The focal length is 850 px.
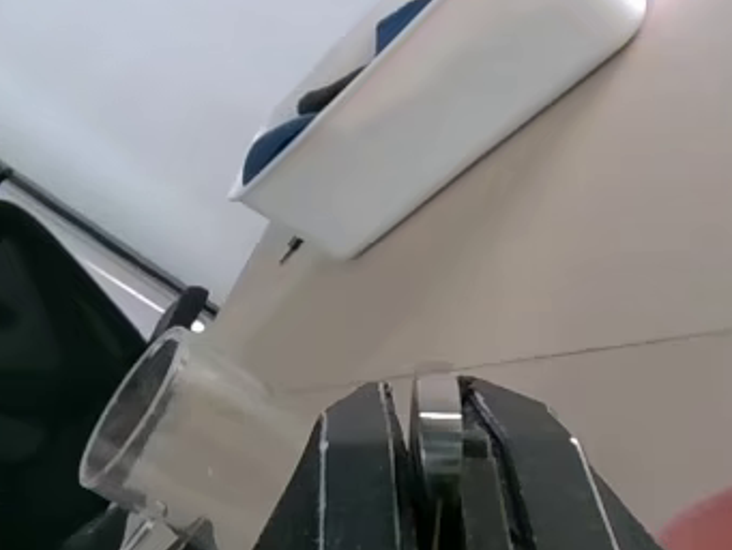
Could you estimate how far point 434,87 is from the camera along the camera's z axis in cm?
45.0

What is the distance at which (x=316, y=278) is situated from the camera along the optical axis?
0.601 meters

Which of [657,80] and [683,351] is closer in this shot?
[683,351]

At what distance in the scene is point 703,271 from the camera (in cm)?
29.7

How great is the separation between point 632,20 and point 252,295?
0.369 metres

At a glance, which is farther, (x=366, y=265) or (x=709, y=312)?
(x=366, y=265)

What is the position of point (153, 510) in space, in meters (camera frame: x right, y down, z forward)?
(-0.069, 0.076, 0.267)

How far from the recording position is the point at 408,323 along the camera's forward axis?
0.451 meters

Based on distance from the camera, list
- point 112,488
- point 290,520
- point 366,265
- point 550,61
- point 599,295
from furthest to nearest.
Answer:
point 366,265 > point 550,61 > point 599,295 > point 112,488 > point 290,520

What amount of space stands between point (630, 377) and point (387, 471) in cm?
23.7

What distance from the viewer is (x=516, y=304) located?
1.248 ft

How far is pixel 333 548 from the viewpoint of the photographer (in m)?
0.063

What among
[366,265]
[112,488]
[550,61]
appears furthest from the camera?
[366,265]

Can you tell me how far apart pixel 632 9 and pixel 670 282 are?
18.8 centimetres

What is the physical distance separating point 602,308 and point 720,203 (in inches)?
2.21

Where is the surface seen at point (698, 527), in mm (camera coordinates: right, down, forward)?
(68, 52, 172)

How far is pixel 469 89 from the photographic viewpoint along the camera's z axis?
0.454 metres

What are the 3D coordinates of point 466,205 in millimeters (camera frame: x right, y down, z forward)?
(56, -38, 481)

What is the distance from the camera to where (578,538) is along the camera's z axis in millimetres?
65

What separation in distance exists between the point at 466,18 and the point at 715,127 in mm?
139

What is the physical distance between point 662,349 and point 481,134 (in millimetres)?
217

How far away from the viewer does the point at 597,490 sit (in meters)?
0.071

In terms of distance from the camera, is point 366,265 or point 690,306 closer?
point 690,306
